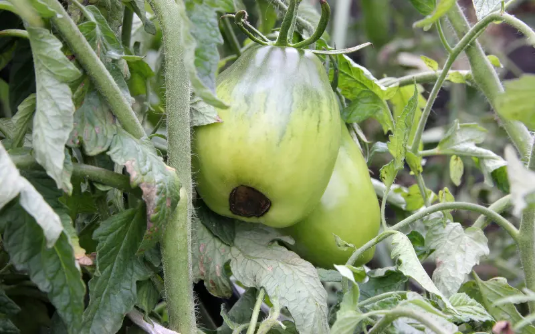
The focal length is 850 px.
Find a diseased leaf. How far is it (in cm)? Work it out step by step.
Position in the image: (52, 101)
Opposite edges: (47, 29), (57, 187)
Size in the image = √((57 - 47)² + (187 - 29)²) = 158 px
True size ≈ 6.1 cm
Distance from the camera = focal length × true size / size in the image = 850 × 6.1 / 158 = 32.8 cm
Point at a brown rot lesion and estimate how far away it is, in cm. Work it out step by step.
Position in the image: (248, 202)
Opposite edges: (229, 197), (270, 207)
Size in the image = √((270 - 229)² + (207 - 197)²) = 42 px
True size ≈ 2.0 cm
Distance from the camera = focal length × true size / size in the image = 850 × 2.0 / 42 = 40.5 cm
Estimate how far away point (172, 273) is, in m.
0.365
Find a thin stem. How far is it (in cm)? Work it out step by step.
Position in the image: (445, 70)
Opposite edges: (410, 149), (491, 14)
Size in the image = √((491 - 410)² + (149 - 14)²) = 157 px
True size ≈ 7.8 cm
Distance from the camera = focal length × true size / size in the image = 850 × 7.8 / 157 = 42.2 cm
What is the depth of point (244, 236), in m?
0.422
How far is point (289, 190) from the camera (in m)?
0.385
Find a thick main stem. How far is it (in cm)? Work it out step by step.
Position in the image: (489, 80)
Opposite edges: (451, 8), (526, 155)
Size in the image = √((526 - 451)² + (155 - 8)²) = 165 px
True size ≈ 8.9 cm
Distance from the camera = focal length × true size / size in the image = 850 × 8.9 / 165 = 45.8 cm
